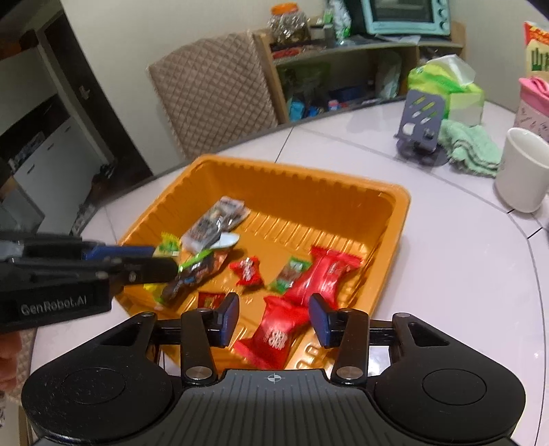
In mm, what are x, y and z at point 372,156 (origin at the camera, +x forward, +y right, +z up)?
(348, 144, 120)

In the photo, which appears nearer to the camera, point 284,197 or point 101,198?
point 284,197

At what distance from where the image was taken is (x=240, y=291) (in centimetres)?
25.8

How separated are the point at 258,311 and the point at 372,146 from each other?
297 millimetres

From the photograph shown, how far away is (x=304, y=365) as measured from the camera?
0.644 feet

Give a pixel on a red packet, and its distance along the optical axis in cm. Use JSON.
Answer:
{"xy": [275, 338], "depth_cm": 19.3}

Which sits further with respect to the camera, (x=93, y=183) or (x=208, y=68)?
(x=93, y=183)

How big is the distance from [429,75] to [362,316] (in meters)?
0.478

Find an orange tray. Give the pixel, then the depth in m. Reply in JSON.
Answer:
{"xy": [394, 206], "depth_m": 0.200}

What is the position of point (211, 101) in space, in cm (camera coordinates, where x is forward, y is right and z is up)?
(88.8, -24.9, 53.6)

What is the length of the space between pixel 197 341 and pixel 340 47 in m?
0.955

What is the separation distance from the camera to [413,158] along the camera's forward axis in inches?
12.67

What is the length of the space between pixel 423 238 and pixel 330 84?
1.147 metres

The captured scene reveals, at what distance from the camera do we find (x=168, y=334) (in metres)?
0.084

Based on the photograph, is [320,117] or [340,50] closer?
[320,117]

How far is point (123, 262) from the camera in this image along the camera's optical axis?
0.127 meters

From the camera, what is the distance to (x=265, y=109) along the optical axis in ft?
3.081

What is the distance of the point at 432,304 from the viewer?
199mm

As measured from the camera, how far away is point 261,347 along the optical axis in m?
0.197
